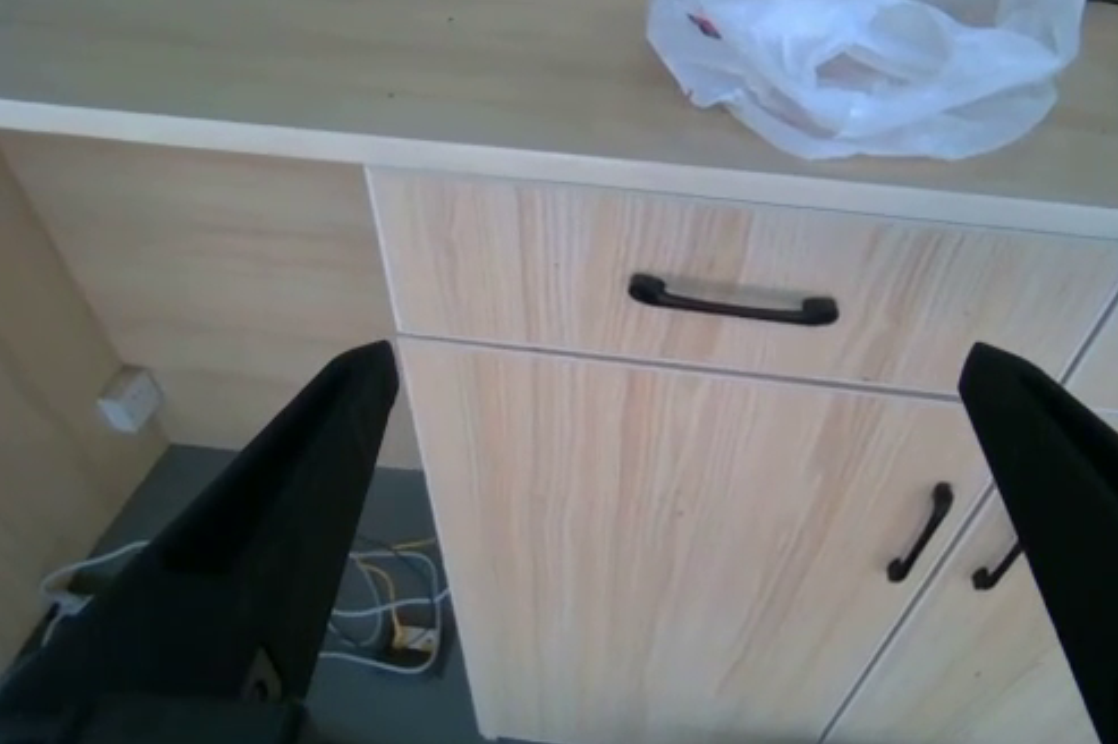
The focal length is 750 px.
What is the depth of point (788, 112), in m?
0.397
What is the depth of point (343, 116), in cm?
41.5
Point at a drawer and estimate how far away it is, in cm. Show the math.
Position in the image: (540, 257)
Edge pixels: (381, 248), (1085, 324)
Size in the image = sqrt((1085 - 381)**2 + (324 - 248)**2) = 708 px
Actual size ~ 42.7 cm
Depth = focal length * actual size / size in the image = 750 * 42.7 / 708 = 45.2 cm
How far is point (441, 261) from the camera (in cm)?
45.9
